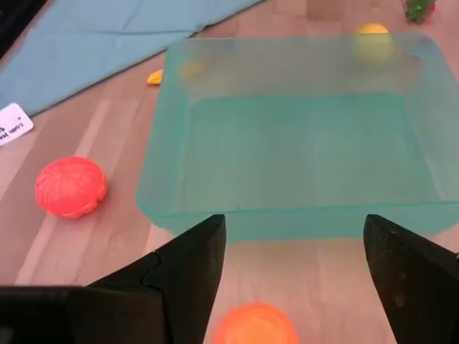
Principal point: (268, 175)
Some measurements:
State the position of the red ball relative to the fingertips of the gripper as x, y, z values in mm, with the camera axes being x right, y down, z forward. -166, -10, 133
